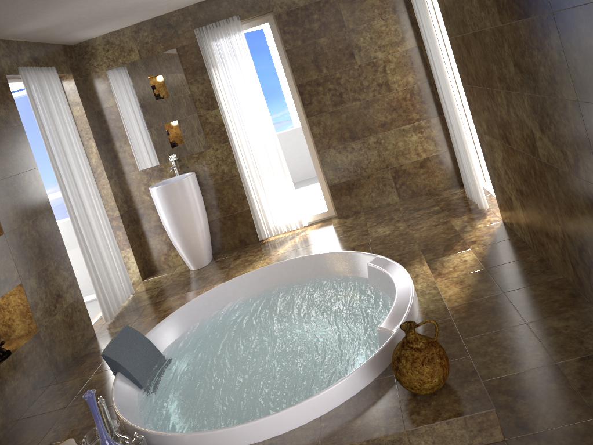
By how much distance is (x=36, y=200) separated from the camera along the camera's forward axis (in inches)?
154

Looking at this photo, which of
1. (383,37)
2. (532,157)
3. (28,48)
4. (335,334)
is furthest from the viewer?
(383,37)

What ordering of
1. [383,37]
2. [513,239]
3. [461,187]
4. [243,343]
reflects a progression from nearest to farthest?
1. [243,343]
2. [513,239]
3. [383,37]
4. [461,187]

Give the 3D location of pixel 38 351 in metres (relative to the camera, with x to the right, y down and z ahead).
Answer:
(-1.75, 0.85, 3.69)

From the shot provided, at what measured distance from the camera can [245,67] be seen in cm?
476

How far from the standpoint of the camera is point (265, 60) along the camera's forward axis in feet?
66.0

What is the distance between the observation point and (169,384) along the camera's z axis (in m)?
3.03

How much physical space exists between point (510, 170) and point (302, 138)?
4.68 m

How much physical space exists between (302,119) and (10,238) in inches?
108

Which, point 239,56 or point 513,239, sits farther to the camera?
point 239,56

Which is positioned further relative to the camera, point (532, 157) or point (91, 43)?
point (91, 43)

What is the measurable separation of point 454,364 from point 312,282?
59.6 inches

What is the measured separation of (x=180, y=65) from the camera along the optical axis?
4.83 metres

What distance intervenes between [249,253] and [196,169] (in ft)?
3.28

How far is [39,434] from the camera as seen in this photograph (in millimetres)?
3179

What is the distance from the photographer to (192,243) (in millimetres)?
4971

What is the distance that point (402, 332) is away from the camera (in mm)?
2566

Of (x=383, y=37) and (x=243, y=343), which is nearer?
(x=243, y=343)

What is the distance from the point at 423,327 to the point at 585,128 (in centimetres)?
124

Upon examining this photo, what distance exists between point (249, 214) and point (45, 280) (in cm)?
199

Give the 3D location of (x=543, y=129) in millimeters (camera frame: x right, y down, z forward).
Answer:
(1172, -435, 2337)

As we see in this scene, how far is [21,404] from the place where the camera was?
347 cm

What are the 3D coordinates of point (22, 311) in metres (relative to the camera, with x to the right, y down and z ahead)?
(-1.89, 0.59, 3.69)
